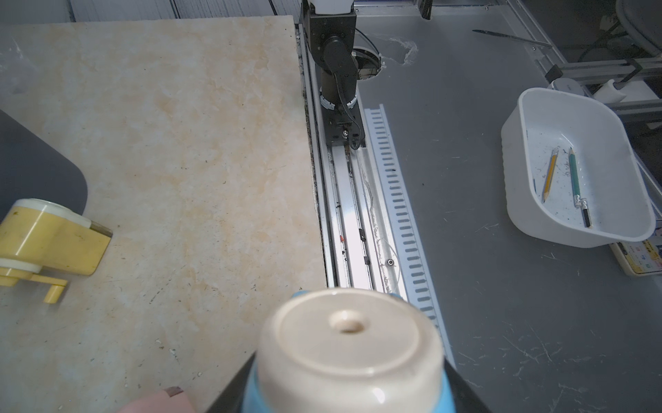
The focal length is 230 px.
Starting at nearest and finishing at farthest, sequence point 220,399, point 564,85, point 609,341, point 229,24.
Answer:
point 220,399
point 609,341
point 564,85
point 229,24

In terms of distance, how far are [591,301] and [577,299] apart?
20 mm

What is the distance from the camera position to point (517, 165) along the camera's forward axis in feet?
1.167

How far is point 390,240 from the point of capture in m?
0.340

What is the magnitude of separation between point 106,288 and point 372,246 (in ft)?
1.155

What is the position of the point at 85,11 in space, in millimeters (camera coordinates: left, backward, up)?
(539, -495, 414)

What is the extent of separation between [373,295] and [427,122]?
0.432 meters

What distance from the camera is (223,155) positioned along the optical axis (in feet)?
1.255

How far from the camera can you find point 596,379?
0.283 meters

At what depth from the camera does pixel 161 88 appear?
16.86 inches

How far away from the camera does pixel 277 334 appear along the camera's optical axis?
0.062 meters

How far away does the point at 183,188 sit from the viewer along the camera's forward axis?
0.355 meters

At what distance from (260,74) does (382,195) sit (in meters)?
0.337

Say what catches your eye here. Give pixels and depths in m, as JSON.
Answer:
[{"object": "white tub", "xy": [537, 221], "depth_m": 0.318}]

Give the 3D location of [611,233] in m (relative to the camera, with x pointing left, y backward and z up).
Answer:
(-0.399, -0.339, -0.018)

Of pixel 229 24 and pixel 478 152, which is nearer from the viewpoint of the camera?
pixel 478 152

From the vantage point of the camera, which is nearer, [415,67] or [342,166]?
[342,166]

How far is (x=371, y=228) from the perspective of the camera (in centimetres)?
34.8
